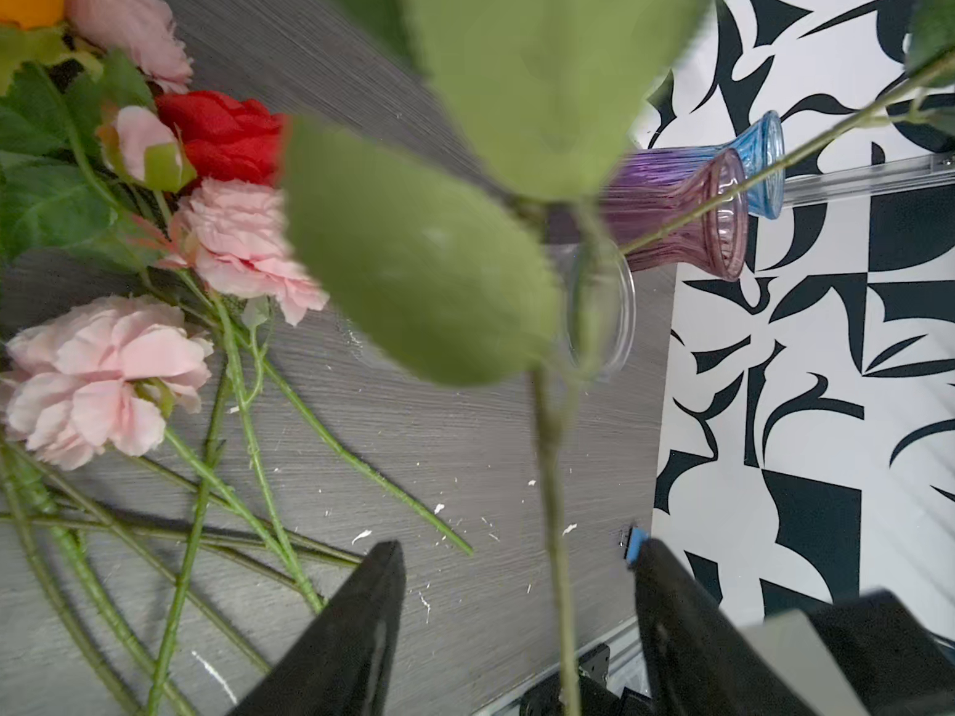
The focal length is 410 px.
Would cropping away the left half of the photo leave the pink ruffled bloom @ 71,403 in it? no
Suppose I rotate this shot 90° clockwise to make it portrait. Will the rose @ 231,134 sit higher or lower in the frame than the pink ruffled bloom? lower
